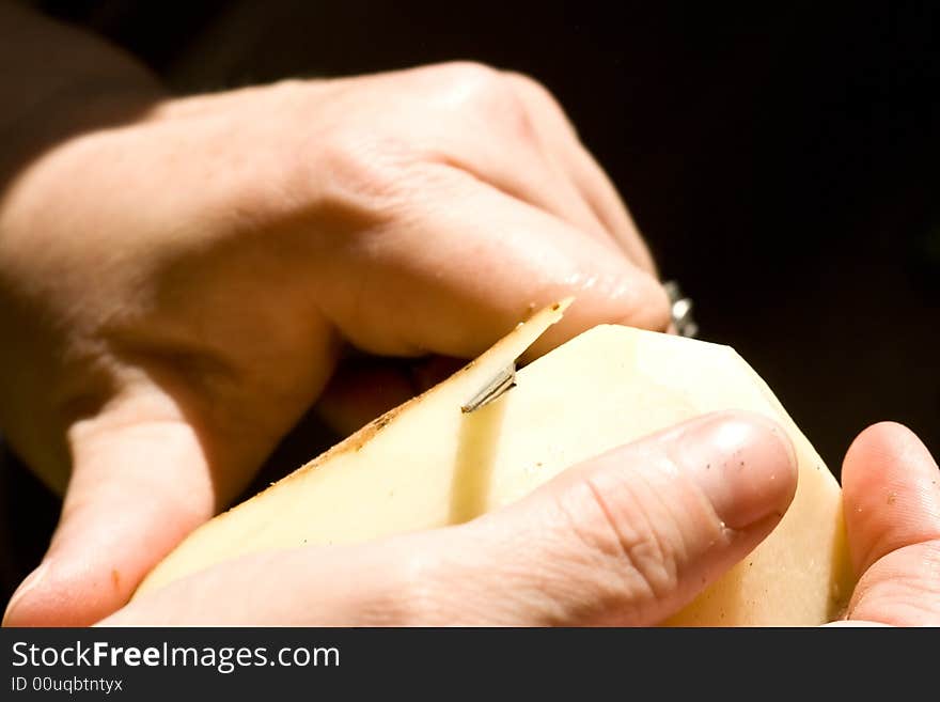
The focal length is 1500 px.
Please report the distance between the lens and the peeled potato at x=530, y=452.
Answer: approx. 22.2cm
